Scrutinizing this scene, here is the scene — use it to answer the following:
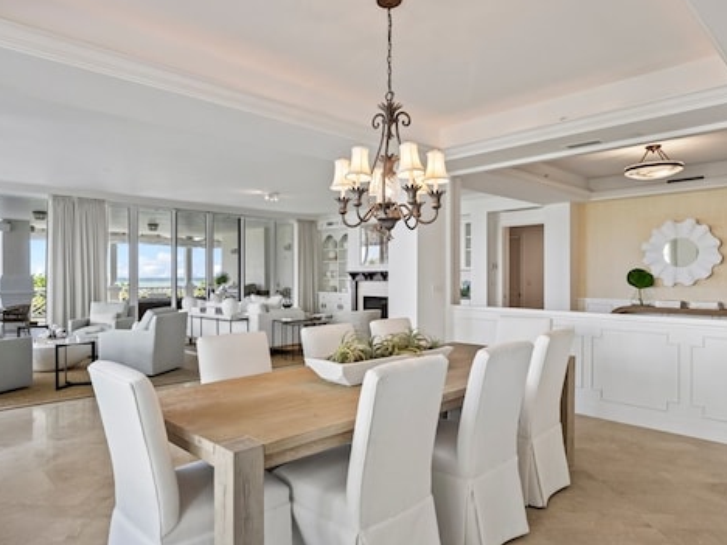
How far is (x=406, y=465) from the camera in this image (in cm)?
191

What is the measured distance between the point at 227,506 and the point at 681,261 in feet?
22.7

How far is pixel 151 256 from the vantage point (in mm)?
9654

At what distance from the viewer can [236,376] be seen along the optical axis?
9.35ft

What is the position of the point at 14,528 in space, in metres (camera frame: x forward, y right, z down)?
(2.44, -1.75, 1.28)

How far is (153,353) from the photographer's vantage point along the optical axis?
591 centimetres

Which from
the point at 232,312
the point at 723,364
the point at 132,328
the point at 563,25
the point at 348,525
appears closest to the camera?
the point at 348,525

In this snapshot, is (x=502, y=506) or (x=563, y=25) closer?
(x=502, y=506)

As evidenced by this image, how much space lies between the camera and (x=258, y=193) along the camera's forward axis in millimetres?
8601

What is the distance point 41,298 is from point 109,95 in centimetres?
661

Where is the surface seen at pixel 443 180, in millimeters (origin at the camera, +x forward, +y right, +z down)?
(2984, 458, -530)

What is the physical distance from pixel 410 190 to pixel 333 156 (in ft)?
6.42

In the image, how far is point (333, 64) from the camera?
3474 millimetres

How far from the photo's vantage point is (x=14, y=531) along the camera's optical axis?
2406mm

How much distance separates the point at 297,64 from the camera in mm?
3465

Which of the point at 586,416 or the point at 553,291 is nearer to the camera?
the point at 586,416

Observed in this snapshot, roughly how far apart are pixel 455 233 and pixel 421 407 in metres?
3.81

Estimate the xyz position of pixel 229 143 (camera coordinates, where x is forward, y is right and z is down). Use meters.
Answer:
(5.40, -1.45, -1.38)

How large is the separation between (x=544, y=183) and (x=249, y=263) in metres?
7.05

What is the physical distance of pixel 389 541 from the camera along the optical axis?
1.85 meters

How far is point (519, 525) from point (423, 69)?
2.86m

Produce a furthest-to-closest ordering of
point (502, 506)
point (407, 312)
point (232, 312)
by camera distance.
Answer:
point (232, 312) → point (407, 312) → point (502, 506)

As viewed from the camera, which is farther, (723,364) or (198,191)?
(198,191)
